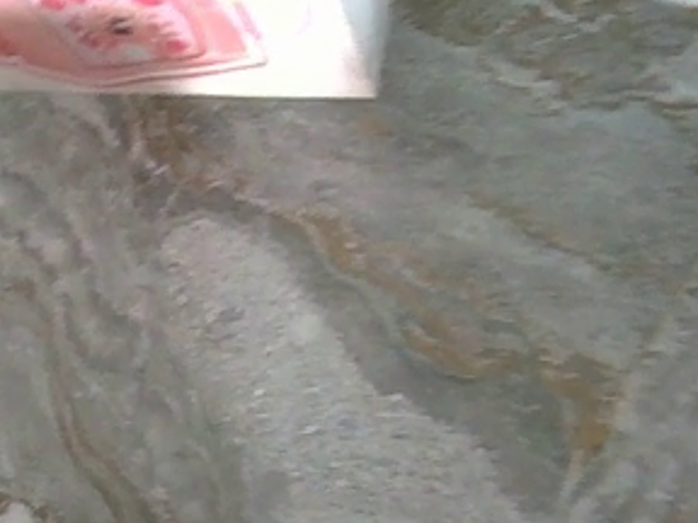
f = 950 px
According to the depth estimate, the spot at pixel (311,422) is 31.2 cm from the camera.
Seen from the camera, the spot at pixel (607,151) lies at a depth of 31.8 cm.
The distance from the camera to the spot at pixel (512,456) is 29.3 cm.
